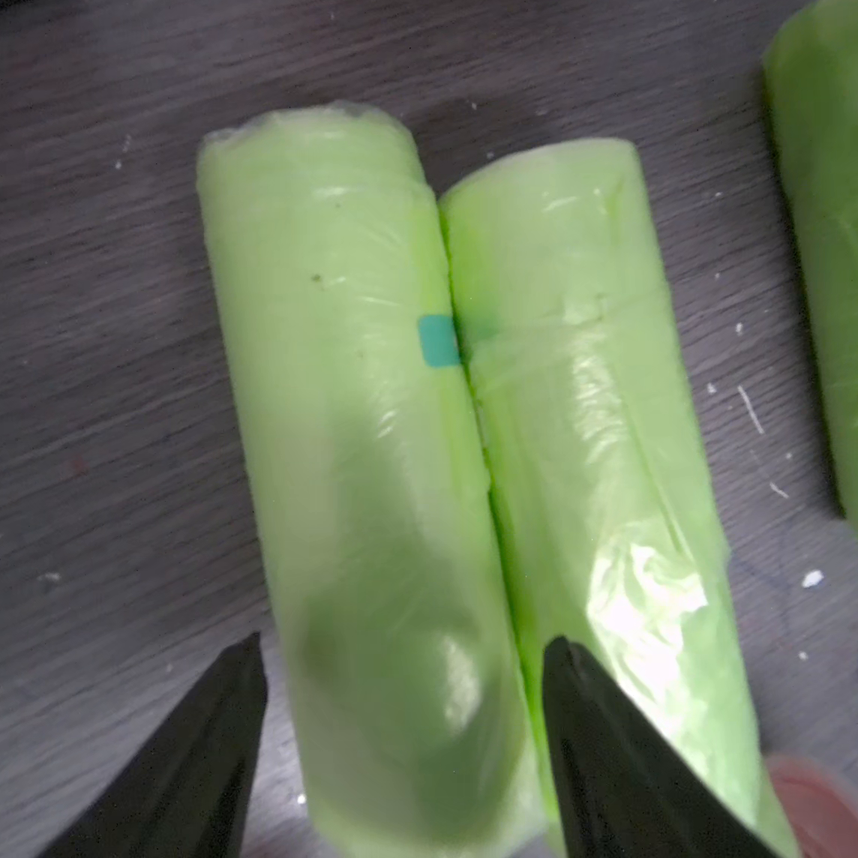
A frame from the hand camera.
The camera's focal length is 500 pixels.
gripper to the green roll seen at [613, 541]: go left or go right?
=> right
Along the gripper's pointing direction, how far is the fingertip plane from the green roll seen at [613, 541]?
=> 1.1 cm
